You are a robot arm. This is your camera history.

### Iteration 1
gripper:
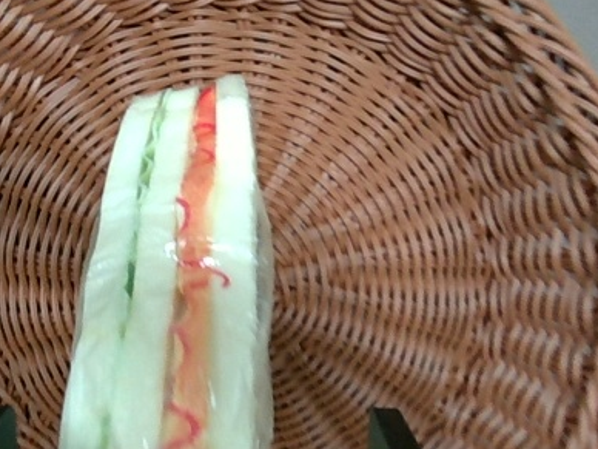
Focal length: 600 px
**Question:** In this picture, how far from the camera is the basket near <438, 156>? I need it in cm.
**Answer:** 24.9 centimetres.

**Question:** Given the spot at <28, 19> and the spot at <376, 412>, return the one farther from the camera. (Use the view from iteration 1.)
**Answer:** The spot at <28, 19>.

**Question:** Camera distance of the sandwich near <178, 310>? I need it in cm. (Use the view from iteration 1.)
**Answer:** 15.8 centimetres.


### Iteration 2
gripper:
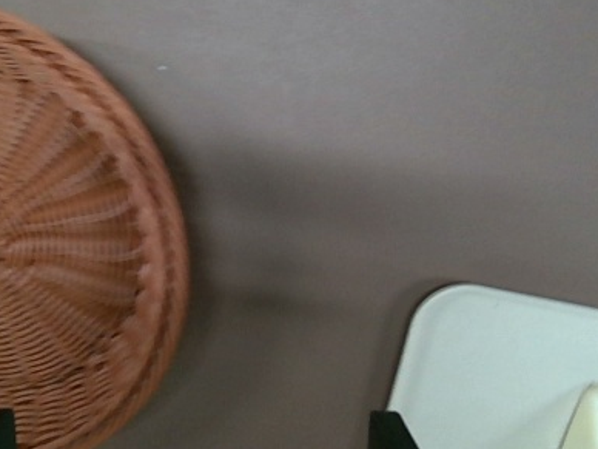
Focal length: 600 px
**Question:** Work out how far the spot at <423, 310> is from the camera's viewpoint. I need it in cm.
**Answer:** 39.1 centimetres.

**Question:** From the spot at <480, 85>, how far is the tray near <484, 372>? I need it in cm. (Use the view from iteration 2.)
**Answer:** 18.5 centimetres.

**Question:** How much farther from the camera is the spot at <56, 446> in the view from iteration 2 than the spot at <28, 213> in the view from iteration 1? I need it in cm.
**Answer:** 12.0 centimetres.

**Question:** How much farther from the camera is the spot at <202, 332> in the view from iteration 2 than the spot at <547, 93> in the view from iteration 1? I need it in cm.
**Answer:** 19.7 centimetres.

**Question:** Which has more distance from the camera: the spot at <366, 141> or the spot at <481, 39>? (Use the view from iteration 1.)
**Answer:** The spot at <366, 141>.

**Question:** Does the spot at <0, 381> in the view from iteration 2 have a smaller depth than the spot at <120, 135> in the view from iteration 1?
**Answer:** No.

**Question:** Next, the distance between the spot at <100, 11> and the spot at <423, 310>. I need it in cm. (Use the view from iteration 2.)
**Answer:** 27.4 centimetres.

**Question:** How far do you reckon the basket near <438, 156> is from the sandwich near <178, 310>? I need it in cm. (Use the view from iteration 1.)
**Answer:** 13.7 centimetres.

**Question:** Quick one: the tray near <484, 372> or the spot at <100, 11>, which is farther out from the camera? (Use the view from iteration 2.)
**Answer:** The tray near <484, 372>.

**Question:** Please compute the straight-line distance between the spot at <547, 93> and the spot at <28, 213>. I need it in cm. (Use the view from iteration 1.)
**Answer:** 20.3 centimetres.

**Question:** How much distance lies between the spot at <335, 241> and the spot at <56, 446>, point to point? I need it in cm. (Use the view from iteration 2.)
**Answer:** 21.9 centimetres.

